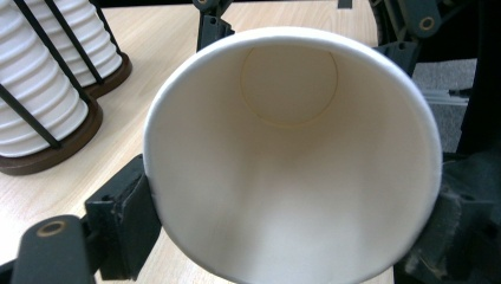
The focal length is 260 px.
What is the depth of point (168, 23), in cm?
43.2
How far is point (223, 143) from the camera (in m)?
0.11
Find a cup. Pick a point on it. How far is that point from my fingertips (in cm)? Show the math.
Where the fingertips would meet: pixel (272, 159), depth ≈ 11.4 cm
Cup: pixel (293, 152), depth ≈ 12.5 cm
Ahead = object depth - fingertip depth = 12.5 - 11.4 = 1.1 cm
Right of the fingertips ≈ 1.1 cm
Down from the fingertips ≈ -0.3 cm
Total distance = √(ahead² + right² + down²) = √(1.1² + 1.1² + (-0.3)²) = 1.6 cm
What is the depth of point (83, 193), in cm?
20.9
